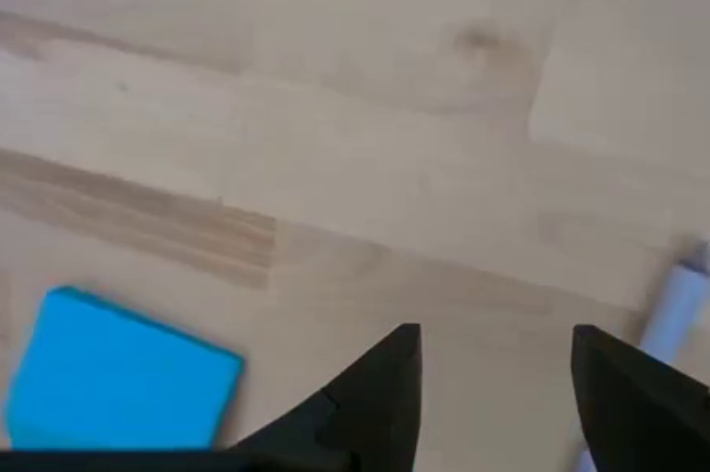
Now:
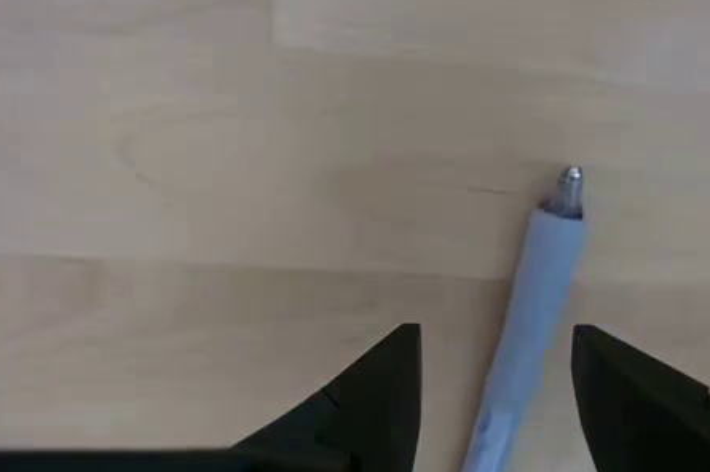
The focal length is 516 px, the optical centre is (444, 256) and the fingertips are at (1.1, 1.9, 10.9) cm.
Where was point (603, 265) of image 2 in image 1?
out of view
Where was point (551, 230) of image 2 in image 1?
[683, 279]
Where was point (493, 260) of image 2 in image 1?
[640, 296]
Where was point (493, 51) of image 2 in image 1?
[667, 156]
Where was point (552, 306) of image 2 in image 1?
[674, 342]
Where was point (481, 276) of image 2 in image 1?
[628, 307]
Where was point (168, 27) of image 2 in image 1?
[463, 115]
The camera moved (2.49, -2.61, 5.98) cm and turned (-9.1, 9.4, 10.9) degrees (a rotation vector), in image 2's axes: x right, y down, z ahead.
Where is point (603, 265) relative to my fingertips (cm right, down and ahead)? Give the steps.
Match in image 1: out of view, so can't triangulate
Depth by eye ≈ 13.4 cm
Right of the camera = (x − centre x) × depth / focal length = (603 − 444) × 13.4 / 516 = 4.1 cm
Down from the camera = (y − centre y) × depth / focal length = (265 − 256) × 13.4 / 516 = 0.2 cm
Offset = (right, down, depth) − fingertips = (4.1, 0.2, 13.4) − (1.1, 1.9, 10.9) = (3.0, -1.7, 2.5) cm
Between the fingers? no
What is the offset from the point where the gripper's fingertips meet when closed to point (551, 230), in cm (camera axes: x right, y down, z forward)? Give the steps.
Match in image 1: (683, 279)
Lens distortion: small
Without the rotation = (683, 279) rotated by (9.1, -9.4, -10.9) degrees = (582, 162)
Shift in y = 162 − 230 = -68 px
Pixels from centre = 162 − 256 = -94 px
Depth = (focal length × move down − pixels from centre × move ahead) / shift = (516 × (-2.61) − (-94) × 5.98) / (-68) = (-1346.76 − (-562.12)) / (-68) = -784.64 / (-68) = 11.5 cm
Right of the camera = (x − centre x) × depth / focal length = (551 − 444) × 11.5 / 516 = 2.4 cm
Down from the camera = (y − centre y) × depth / focal length = (230 − 256) × 11.5 / 516 = -0.6 cm
Offset = (right, down, depth) − fingertips = (2.4, -0.6, 11.5) − (1.1, 1.9, 10.9) = (1.3, -2.5, 0.6) cm
Between the fingers? no
